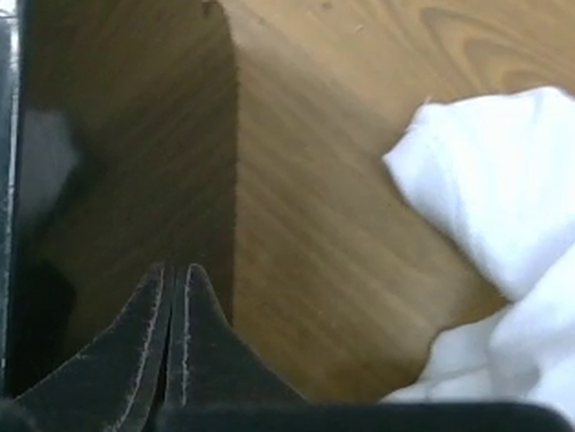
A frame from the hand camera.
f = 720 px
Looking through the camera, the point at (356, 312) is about 11.2 inches away.
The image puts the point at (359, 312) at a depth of 11.2 inches.
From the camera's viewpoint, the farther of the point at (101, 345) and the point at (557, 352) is the point at (557, 352).
